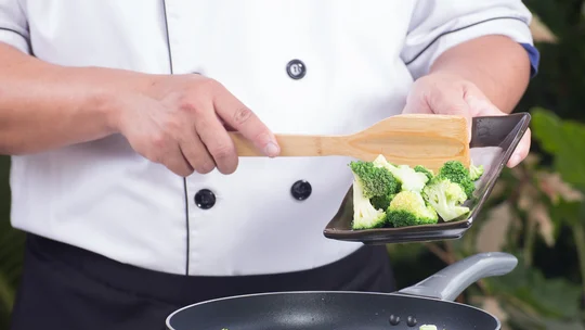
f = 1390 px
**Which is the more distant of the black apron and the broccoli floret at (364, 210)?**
the black apron

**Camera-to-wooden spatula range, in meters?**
1.28 m

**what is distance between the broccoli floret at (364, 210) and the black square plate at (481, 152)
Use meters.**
0.15 m

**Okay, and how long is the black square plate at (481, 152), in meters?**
0.21 m

